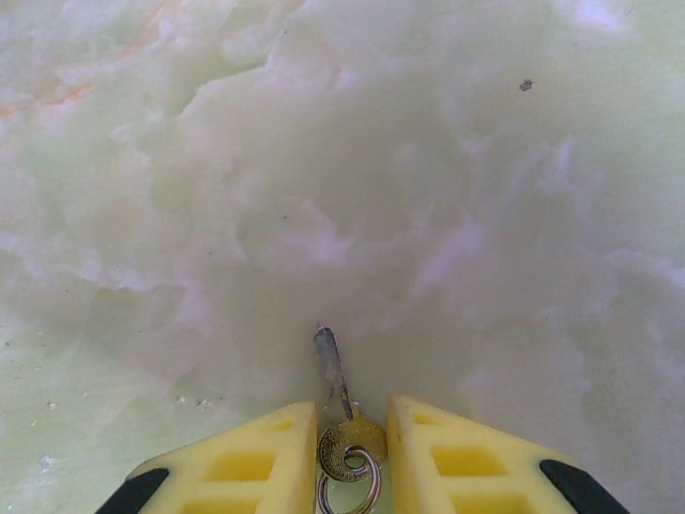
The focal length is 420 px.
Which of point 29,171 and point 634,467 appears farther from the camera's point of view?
point 29,171

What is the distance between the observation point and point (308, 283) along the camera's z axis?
0.101m

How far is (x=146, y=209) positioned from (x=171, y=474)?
0.069 metres

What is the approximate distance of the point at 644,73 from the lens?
99mm

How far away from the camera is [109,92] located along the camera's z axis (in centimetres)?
11.4

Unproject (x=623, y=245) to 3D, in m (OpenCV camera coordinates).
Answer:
(0.064, -0.003, 0.094)

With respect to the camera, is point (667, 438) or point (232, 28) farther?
point (232, 28)

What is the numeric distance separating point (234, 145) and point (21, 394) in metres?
0.083

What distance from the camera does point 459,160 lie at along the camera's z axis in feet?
0.332

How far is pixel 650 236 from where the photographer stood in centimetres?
9.4

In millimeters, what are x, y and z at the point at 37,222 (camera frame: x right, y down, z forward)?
(-83, -10, 111)

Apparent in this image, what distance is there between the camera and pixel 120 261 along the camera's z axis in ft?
0.351

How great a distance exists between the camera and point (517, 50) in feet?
0.339

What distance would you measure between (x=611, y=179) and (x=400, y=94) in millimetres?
54

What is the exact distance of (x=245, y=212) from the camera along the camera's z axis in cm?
10.5

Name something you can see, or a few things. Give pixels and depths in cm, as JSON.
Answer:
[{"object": "key", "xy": [334, 369], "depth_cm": 9.7}, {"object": "bench", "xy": [321, 161], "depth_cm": 10.5}]

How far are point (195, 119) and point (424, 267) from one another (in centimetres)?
7.1

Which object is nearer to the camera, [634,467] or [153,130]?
[634,467]
